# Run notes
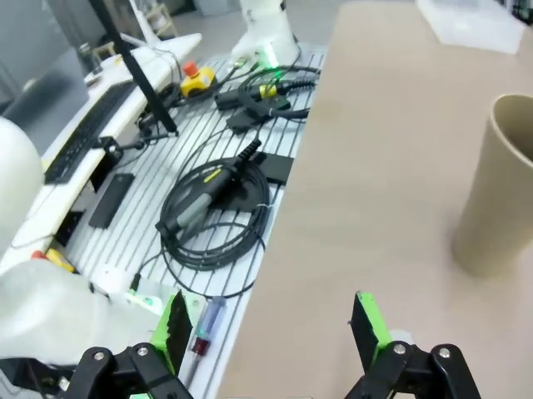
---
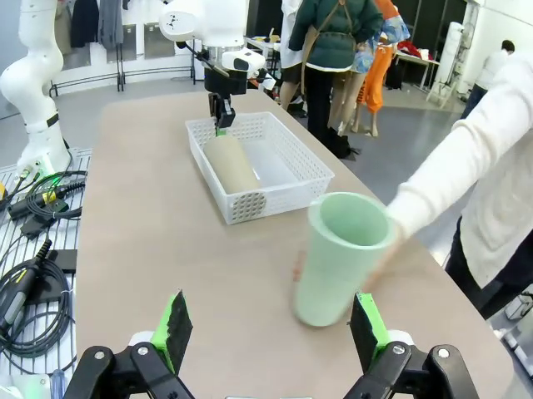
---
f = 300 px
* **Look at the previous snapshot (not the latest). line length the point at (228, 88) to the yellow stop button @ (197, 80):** 9.4 cm
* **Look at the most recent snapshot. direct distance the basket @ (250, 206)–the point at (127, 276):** 22.8 cm
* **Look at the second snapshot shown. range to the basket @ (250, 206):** 50.3 cm
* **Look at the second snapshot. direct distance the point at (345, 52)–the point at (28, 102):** 181.6 cm
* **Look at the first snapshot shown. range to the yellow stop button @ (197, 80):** 75.2 cm
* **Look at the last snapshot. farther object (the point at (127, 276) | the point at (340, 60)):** the point at (340, 60)
